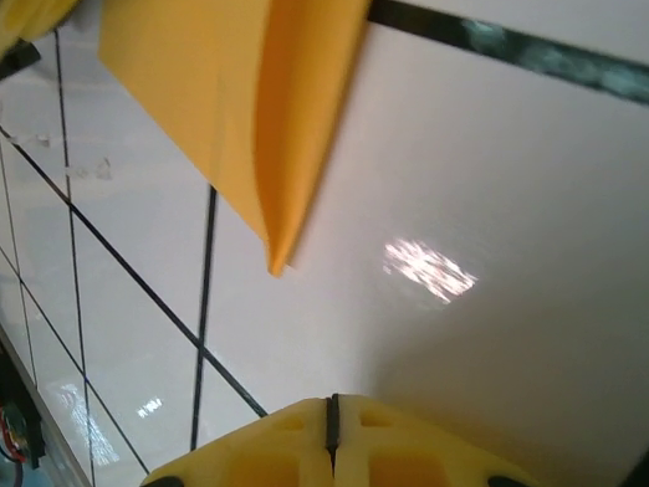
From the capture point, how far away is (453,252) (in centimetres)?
7.6

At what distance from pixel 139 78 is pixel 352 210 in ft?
0.27

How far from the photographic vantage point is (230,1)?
0.10 meters

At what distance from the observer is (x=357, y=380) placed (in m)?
0.10

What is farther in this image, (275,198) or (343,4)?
(275,198)

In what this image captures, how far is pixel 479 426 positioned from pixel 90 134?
0.15 m

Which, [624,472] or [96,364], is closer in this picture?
[624,472]

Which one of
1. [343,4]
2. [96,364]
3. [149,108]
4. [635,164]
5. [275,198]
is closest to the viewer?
[635,164]

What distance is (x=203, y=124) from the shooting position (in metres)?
0.12

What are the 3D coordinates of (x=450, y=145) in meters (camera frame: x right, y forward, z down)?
(0.018, 0.072, -0.014)

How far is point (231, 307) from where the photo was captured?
128 millimetres

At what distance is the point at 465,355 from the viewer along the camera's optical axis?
79 mm

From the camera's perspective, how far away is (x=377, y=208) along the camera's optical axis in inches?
3.34

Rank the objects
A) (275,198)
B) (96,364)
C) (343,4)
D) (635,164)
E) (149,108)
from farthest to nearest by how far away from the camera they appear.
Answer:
(96,364)
(149,108)
(275,198)
(343,4)
(635,164)

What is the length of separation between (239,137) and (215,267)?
0.04m

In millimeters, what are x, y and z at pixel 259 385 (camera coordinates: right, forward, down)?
(-17, 127, 37)

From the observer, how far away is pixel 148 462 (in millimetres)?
209

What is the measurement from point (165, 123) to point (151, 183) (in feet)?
0.07

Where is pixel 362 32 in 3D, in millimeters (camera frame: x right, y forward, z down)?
(6, 78, -34)

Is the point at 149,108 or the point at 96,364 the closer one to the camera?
the point at 149,108

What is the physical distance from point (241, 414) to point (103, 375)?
0.12 meters

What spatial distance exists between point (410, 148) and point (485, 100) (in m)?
0.01

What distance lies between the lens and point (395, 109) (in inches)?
3.03
